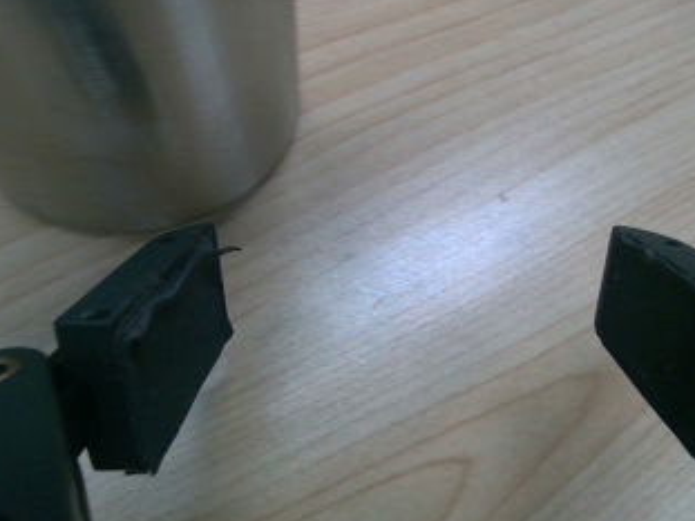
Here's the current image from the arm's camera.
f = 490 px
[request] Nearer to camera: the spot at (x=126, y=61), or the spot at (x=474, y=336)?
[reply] The spot at (x=126, y=61).
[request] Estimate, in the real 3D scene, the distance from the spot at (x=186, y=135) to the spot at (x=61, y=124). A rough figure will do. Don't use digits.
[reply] Two centimetres.
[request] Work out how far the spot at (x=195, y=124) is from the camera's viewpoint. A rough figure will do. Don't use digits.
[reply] Ten centimetres.
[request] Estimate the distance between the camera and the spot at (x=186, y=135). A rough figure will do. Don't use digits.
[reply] Ten centimetres.
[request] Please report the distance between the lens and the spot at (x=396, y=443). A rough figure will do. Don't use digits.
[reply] Eleven centimetres.
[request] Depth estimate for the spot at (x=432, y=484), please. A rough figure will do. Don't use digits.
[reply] Eleven centimetres.
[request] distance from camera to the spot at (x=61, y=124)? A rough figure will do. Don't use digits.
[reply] Nine centimetres.
